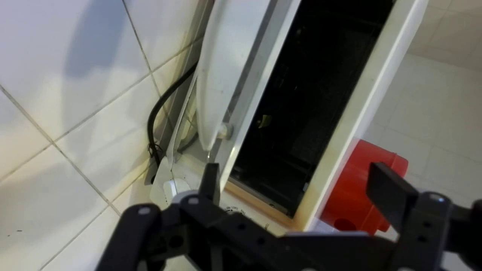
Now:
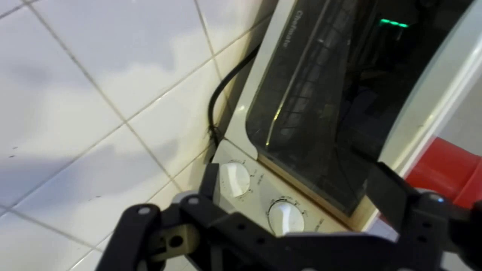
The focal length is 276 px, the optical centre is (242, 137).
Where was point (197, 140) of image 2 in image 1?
[137, 159]
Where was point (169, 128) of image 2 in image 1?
[105, 147]
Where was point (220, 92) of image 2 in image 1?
[160, 108]
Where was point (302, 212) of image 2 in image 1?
hidden
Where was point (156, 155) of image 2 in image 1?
[90, 178]
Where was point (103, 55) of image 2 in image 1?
[24, 70]
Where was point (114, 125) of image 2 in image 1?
[40, 147]
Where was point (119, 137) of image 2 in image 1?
[46, 160]
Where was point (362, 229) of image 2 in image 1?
[305, 229]
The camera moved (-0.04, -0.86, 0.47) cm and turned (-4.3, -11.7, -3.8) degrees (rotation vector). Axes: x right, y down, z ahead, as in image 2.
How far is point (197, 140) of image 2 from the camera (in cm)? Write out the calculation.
Match in image 1: (137, 159)
Lens distortion: small
With the camera's turn undone = (137, 159) rotated by (4.3, 11.7, 3.8) degrees = (197, 133)
Disparity in y = 133 - 140 = -7 px, too small to triangulate
Depth: about 33.5 cm
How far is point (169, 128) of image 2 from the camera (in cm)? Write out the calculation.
Match in image 1: (105, 147)
Lens distortion: small
With the camera's turn undone = (105, 147) rotated by (4.3, 11.7, 3.8) degrees = (170, 120)
Disparity in y = 120 - 128 = -8 px, too small to triangulate
Depth: about 29.1 cm
